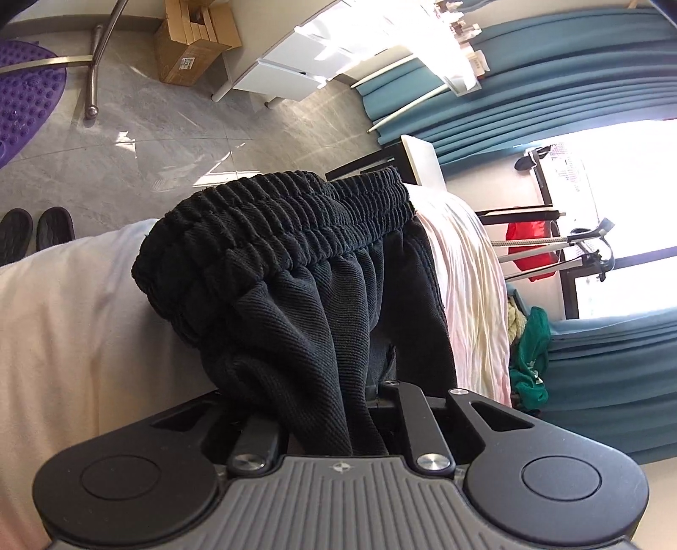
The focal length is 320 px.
Question: how far away is the cardboard box @ x=190, y=47 from the camera in this shot
Roughly is fine. Spell it out.
Answer: seventy centimetres

Question: Depth of point x=565, y=271 from the viewer? Roughly is fine. Spell it out.
Answer: one hundred seventy-four centimetres

Question: Find the distance between point x=486, y=195 and the cardboard box @ x=190, y=47. Roughly is fine. Spell it out.
Answer: one hundred eighty-three centimetres

Question: Camera distance of point x=171, y=116? Roughly is fine. Spell it out.
Answer: eighty-four centimetres

Question: how far away is point x=565, y=271 from point x=171, y=116
Roughly is fine. Spell it out.
Answer: two hundred thirty-one centimetres

Question: Give the 3D distance separating point x=513, y=232 and point x=525, y=340. Roughly is fine. Spell it out.
Answer: sixty-eight centimetres

Question: How far does point x=525, y=340 lie from the point of view of this shot? Roughly is fine. Spell it out.
Answer: one hundred sixty-six centimetres

